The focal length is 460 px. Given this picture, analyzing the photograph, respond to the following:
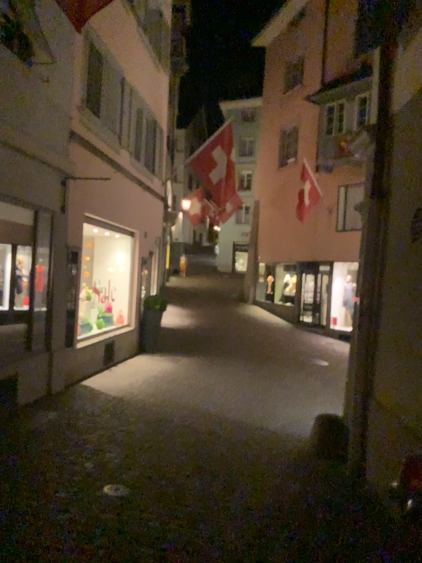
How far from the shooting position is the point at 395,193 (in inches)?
165

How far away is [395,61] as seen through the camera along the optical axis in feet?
13.8

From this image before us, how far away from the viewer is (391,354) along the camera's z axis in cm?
397

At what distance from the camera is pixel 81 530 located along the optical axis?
2.89m

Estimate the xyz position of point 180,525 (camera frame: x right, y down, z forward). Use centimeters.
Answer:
(-20, 167, 308)

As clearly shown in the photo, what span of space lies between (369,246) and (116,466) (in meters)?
3.07

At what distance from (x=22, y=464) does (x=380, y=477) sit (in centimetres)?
288

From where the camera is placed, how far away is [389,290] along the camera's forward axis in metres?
4.15

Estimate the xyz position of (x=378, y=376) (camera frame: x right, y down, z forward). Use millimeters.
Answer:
(1451, 870, 3979)

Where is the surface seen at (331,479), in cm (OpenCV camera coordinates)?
(106, 178, 402)

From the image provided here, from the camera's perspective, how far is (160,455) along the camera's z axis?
4430 mm

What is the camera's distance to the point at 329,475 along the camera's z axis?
13.5 feet

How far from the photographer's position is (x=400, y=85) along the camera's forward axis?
418cm

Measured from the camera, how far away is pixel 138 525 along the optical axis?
9.97 feet
